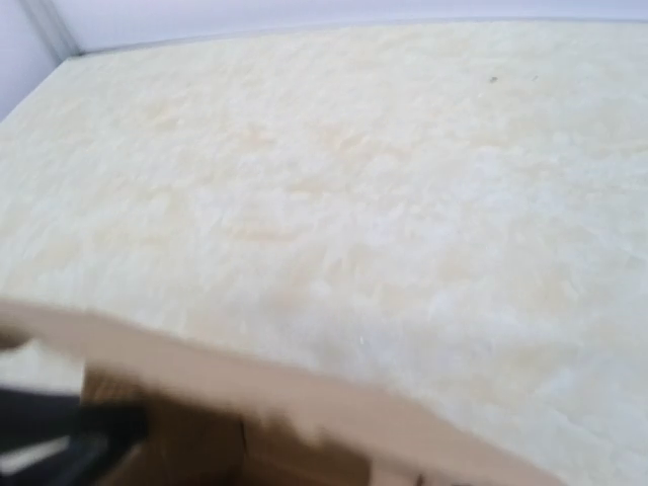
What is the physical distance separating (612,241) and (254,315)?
0.760 feet

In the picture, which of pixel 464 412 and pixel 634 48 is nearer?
pixel 464 412

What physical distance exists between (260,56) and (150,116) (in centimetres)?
14.3

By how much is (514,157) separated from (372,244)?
0.424 feet

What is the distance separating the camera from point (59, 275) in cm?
40.0

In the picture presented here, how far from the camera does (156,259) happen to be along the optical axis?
15.11 inches

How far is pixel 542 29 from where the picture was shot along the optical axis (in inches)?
18.87

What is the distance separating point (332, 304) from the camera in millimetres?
319

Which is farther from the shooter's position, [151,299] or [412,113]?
[412,113]

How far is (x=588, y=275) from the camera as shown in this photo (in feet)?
0.94

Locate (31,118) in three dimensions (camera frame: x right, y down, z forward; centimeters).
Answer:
(-38.4, -16.7, 62.8)

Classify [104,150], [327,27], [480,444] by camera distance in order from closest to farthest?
1. [480,444]
2. [104,150]
3. [327,27]

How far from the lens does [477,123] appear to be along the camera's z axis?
1.318ft

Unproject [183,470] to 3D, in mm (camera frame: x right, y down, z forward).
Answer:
(-57, 95, 202)

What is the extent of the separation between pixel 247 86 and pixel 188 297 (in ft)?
0.89

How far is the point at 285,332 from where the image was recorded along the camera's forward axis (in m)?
0.31

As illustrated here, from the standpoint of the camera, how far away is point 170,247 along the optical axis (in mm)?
389

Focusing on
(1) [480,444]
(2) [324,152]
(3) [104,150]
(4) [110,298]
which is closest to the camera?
(1) [480,444]

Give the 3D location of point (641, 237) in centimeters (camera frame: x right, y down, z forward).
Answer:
(20.3, -0.4, 29.4)

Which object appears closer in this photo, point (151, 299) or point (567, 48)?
point (151, 299)

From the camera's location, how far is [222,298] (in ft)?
1.12

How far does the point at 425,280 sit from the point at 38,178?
16.91 inches

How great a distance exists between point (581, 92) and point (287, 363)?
32.8 cm
